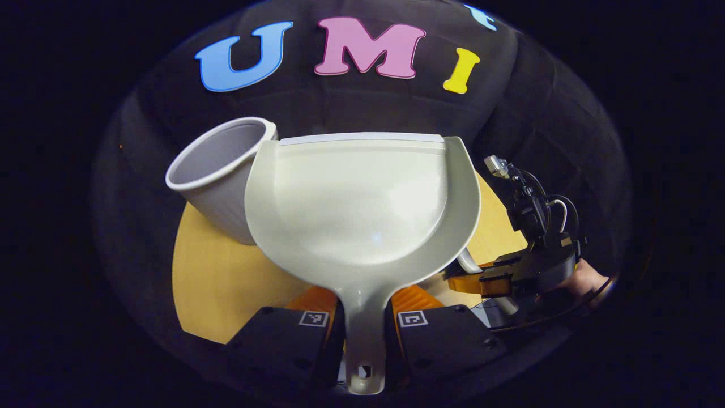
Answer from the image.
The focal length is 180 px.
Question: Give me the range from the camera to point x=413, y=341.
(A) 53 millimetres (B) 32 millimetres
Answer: (A) 53 millimetres

